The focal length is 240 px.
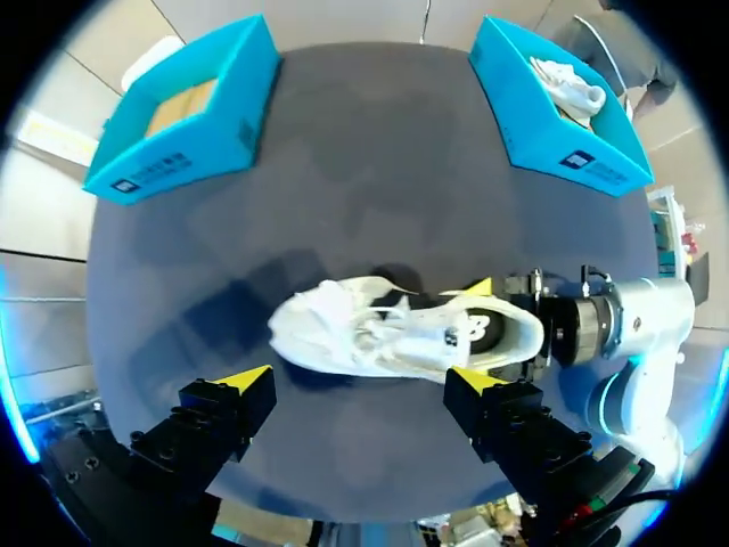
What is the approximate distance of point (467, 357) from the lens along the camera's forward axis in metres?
0.18

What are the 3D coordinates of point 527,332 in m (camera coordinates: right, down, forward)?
(0.165, 0.053, 0.194)

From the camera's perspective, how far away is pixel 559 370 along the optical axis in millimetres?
287

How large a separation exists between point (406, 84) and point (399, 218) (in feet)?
0.86

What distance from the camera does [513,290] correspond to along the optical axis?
23.7 cm

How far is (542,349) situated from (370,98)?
1.421 feet

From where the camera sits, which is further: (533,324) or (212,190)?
(212,190)

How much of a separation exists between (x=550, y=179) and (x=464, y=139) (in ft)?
0.59

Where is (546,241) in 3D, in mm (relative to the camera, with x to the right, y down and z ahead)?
(292, -61, 297)

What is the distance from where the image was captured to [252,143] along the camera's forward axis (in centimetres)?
29.6

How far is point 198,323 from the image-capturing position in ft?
0.99

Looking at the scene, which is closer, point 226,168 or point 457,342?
point 457,342

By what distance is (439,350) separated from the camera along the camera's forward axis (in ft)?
0.63

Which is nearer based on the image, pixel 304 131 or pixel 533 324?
pixel 533 324

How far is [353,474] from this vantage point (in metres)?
0.29

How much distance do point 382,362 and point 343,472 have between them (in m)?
0.24

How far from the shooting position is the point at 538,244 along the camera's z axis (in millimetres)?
297
